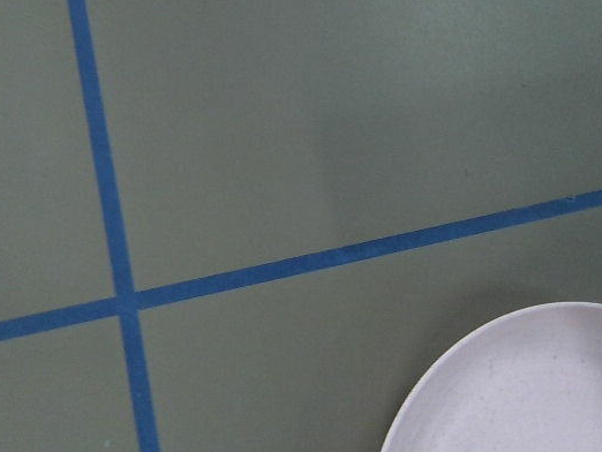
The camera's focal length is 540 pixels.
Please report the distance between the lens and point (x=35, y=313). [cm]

roughly 27.7 centimeters

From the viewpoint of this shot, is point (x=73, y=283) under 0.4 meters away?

yes

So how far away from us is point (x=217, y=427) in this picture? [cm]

roughly 27.9 centimeters

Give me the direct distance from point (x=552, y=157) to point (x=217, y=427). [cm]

roughly 25.2 centimeters

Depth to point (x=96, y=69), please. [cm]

roughly 30.4 centimeters

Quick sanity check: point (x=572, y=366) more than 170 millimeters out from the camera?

yes

